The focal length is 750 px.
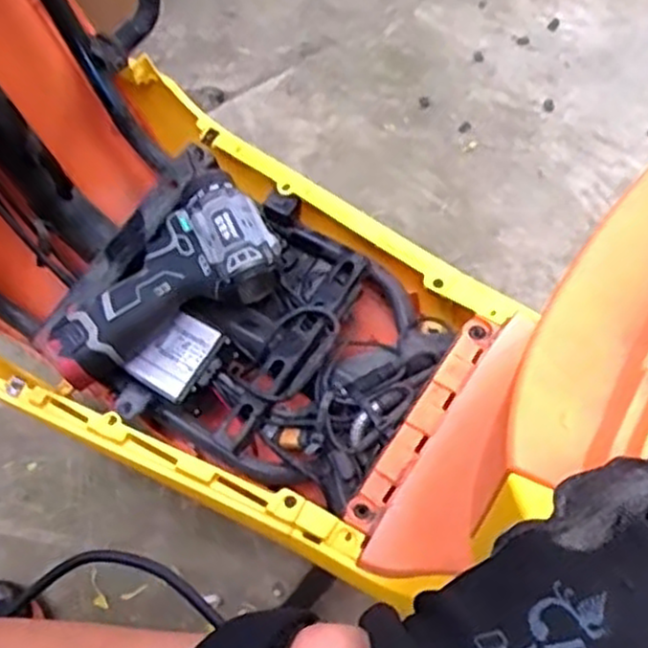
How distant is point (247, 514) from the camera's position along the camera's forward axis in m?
0.551

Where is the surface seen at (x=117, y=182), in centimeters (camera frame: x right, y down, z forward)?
(-22.3, -14.9, 82.9)

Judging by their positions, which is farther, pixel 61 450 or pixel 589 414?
pixel 61 450

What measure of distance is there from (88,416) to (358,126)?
631 mm

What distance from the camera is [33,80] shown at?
729 millimetres

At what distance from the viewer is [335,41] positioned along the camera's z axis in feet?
3.782

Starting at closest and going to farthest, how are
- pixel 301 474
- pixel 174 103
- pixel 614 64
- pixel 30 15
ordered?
pixel 301 474
pixel 30 15
pixel 174 103
pixel 614 64

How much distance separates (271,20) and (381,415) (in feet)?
2.556

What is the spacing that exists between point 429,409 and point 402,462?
46 millimetres

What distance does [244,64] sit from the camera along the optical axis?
1116 millimetres

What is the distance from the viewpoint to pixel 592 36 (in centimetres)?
116.5

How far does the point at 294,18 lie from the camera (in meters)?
1.158

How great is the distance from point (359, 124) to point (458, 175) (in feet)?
0.511

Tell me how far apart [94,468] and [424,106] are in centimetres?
66.2

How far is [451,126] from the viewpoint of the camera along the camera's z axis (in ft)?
3.503

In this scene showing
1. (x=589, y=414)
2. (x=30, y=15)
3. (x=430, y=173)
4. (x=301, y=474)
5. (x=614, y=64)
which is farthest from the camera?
(x=614, y=64)

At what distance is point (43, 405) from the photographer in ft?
2.021

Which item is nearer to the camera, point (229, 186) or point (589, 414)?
point (589, 414)

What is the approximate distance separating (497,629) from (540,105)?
1017 millimetres

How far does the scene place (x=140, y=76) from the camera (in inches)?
27.51

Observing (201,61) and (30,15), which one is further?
(201,61)

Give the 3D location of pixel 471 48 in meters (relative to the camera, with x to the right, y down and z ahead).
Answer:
(0.209, -0.389, 1.142)

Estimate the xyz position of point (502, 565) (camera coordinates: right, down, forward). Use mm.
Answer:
(51, 69, 210)
